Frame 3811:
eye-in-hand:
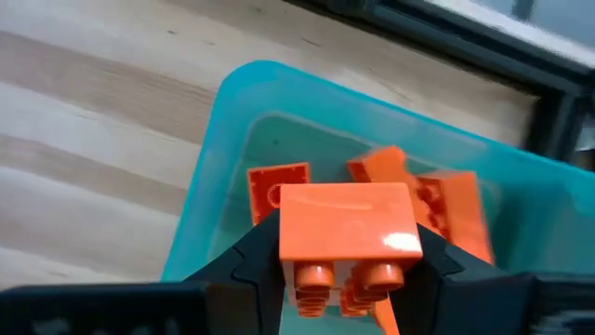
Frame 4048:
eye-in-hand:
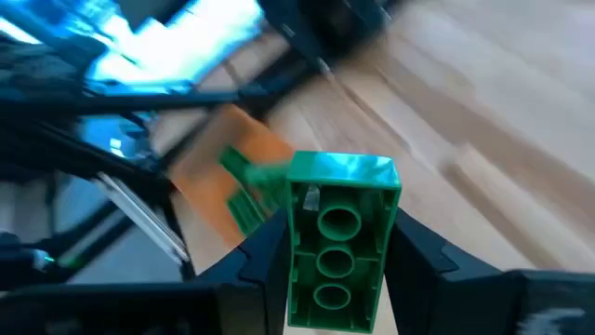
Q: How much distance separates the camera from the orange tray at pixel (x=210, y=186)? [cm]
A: About 41 centimeters.
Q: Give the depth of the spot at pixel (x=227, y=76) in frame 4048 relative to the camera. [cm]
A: About 53 centimeters.
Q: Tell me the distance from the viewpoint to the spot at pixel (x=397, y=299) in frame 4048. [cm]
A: About 7 centimeters.
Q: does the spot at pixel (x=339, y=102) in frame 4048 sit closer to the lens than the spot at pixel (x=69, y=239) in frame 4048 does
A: Yes.
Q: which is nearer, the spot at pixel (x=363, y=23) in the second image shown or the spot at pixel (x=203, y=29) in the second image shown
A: The spot at pixel (x=363, y=23) in the second image shown.
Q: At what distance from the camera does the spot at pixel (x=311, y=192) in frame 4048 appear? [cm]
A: About 9 centimeters.
